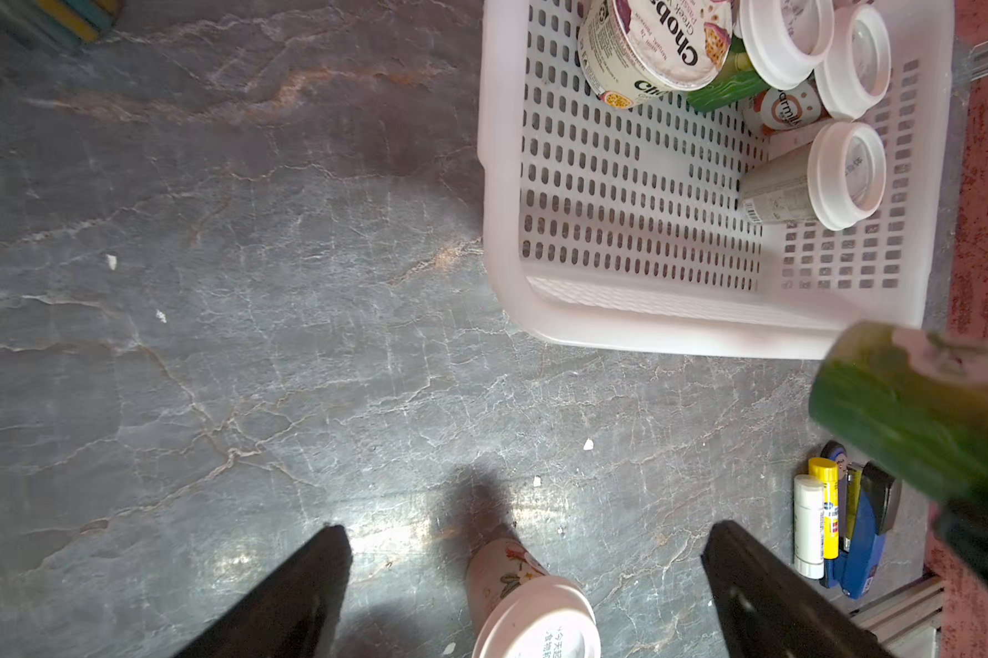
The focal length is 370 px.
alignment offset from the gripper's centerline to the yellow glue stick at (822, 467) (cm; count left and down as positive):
-31.1, 21.1
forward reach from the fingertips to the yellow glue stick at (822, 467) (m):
0.227
